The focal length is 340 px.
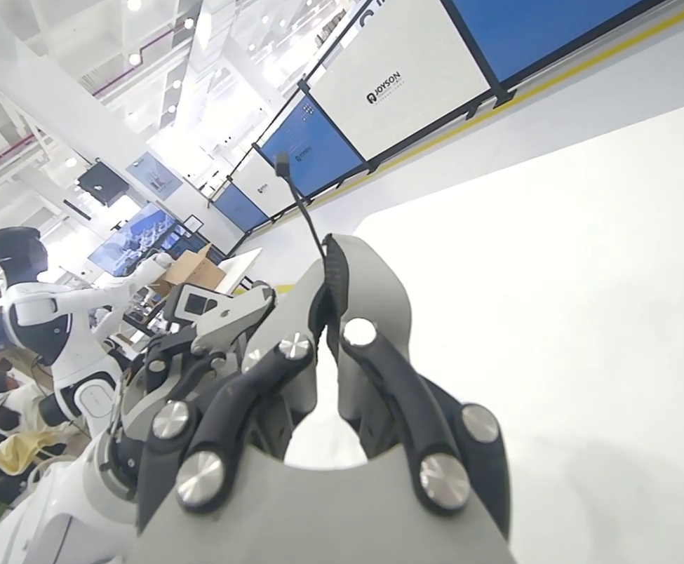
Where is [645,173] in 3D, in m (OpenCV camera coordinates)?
(0.288, -0.104, 0.299)

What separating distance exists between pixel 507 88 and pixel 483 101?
0.163 m

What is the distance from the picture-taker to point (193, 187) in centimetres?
494.0

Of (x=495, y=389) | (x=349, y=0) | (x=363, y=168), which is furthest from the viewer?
(x=349, y=0)

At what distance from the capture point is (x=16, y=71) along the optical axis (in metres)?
3.776

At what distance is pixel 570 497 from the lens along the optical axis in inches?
7.86

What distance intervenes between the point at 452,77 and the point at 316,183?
1907 mm

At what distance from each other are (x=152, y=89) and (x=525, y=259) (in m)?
6.642

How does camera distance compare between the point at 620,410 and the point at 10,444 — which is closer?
the point at 620,410

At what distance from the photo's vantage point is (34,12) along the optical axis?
3.661 meters

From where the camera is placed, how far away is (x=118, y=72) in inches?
187.05

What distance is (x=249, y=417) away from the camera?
7.6cm

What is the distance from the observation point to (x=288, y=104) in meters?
3.068

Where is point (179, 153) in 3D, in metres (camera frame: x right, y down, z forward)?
(-2.780, -2.247, 5.237)

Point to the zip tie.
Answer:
(301, 200)

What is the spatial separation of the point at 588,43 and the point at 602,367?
237.3 cm

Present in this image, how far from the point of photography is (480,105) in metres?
2.238

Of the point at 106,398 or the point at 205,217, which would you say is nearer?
the point at 106,398
